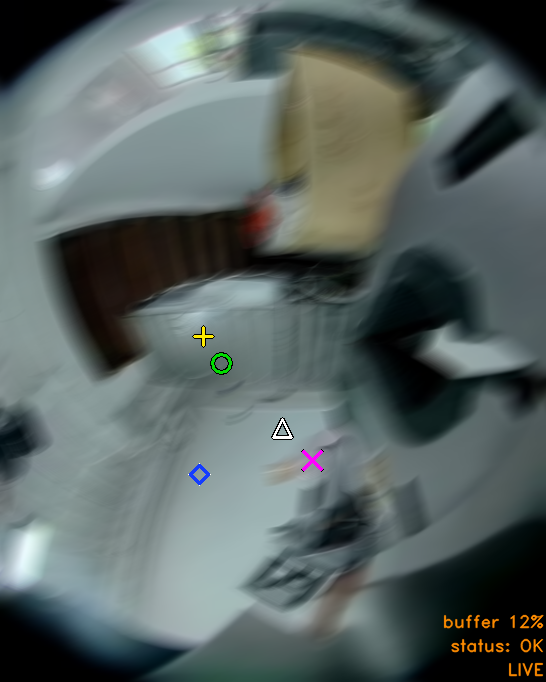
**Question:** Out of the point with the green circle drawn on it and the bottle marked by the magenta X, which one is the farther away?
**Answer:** The point with the green circle drawn on it.

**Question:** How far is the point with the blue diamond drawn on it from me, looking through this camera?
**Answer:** 153 cm.

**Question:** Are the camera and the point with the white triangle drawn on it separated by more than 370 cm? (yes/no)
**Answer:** No.

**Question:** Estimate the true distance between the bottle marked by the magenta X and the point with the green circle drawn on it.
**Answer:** 71 cm.

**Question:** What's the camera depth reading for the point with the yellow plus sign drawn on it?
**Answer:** 71 cm.

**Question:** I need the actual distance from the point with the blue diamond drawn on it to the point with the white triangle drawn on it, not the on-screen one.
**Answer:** 123 cm.

